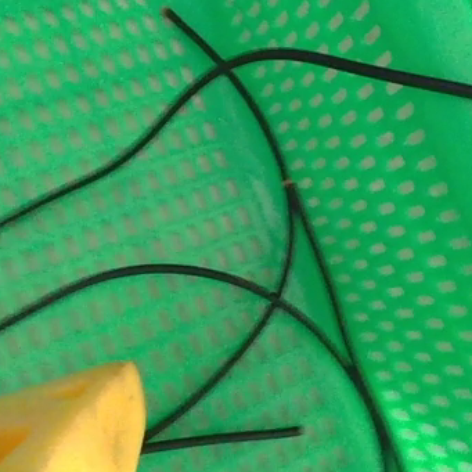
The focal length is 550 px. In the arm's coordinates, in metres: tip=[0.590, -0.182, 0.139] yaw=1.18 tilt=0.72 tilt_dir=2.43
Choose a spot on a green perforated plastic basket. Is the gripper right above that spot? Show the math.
Green perforated plastic basket: pixel (21, 56)
Spot straight below the gripper: (234, 353)
Error right in the picture ≈ -0.077 m
Error up in the picture ≈ 0.101 m
Picture right, in the arm's axes = (cos(yaw), sin(yaw)) = (cos(1.18), sin(1.18)) = (0.381, 0.925)
Picture up, in the arm's axes = (-sin(yaw), cos(yaw)) = (-0.925, 0.381)
Move = error right × picture right + error up × picture up = -0.077 × (0.381, 0.925) + 0.101 × (-0.925, 0.381) = (-0.123, -0.033) m
Goal = tip + move = (0.590, -0.182) + (-0.123, -0.033) = (0.467, -0.215) m
Length of the move = √((-0.123)² + (-0.033)²) = 0.127 m
Lined up (within 0.02 m)? 0.127 ≥ 0.02, so no
